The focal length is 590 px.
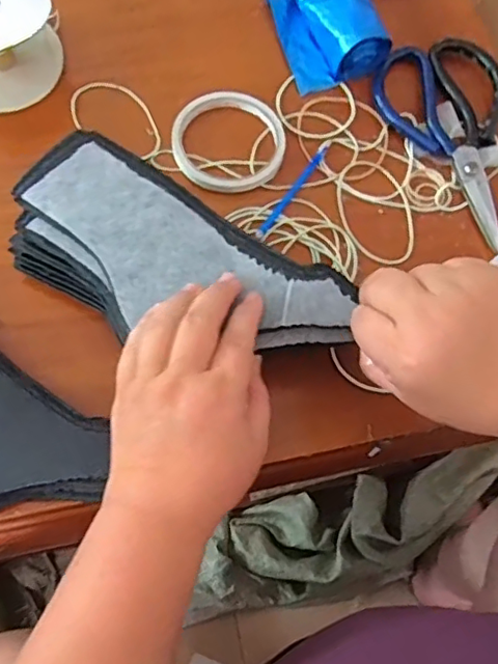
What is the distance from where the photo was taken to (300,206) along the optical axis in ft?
1.56

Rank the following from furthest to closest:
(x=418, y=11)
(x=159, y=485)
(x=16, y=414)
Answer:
(x=418, y=11) → (x=16, y=414) → (x=159, y=485)

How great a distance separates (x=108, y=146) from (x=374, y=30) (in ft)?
0.80

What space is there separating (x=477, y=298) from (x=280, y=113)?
270 millimetres

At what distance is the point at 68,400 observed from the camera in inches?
15.06

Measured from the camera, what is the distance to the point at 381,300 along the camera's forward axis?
1.072 feet

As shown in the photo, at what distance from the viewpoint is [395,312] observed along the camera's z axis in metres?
0.32

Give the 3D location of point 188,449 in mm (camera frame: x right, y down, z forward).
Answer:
(-32, 62, 299)

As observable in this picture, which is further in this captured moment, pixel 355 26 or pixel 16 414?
pixel 355 26

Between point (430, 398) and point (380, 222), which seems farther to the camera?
point (380, 222)

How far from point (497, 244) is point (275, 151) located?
185 millimetres

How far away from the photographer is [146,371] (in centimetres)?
32.0

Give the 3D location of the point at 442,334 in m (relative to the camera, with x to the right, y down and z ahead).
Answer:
(0.096, 0.002, 0.302)

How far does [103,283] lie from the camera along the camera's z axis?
0.38 meters

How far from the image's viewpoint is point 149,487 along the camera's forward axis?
30.0cm

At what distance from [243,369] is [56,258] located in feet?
0.53

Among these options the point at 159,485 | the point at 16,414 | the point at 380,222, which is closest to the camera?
the point at 159,485

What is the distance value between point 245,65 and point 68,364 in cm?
30.0

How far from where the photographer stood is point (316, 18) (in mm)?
529

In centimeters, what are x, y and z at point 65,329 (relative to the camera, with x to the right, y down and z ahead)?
(-13.2, -0.1, 41.6)

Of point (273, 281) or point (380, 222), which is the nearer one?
point (273, 281)

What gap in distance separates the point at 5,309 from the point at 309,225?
0.24 m

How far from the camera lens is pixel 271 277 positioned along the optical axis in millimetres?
378
